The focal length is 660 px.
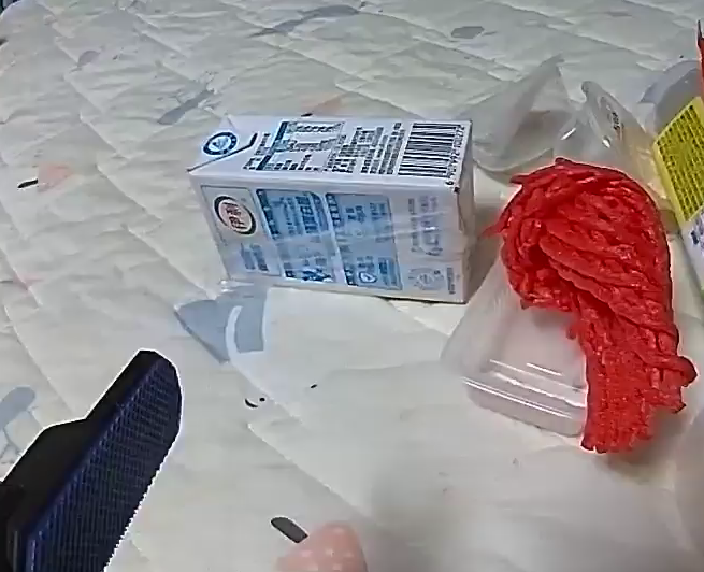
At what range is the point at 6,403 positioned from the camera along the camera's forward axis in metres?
0.260

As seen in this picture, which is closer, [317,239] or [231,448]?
[231,448]

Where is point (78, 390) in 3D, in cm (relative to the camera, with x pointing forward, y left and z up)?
(26.2, 11.5, -4.7)

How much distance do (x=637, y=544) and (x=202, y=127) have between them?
32.5cm

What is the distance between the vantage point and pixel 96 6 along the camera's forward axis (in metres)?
0.571

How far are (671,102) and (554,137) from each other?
0.062 m

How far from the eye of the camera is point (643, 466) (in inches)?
7.97

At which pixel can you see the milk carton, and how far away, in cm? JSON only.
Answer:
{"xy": [341, 208], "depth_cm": 24.1}

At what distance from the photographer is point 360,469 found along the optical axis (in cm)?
22.2

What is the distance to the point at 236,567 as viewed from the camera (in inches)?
7.97

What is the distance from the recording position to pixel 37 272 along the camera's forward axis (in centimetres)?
31.9

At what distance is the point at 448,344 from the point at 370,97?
190mm

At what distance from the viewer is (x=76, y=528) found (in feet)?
0.263

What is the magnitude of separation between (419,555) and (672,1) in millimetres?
441

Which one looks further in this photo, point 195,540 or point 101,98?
point 101,98

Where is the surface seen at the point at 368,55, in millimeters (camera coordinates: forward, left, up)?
(420, -9, 151)

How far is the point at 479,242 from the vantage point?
0.288 meters
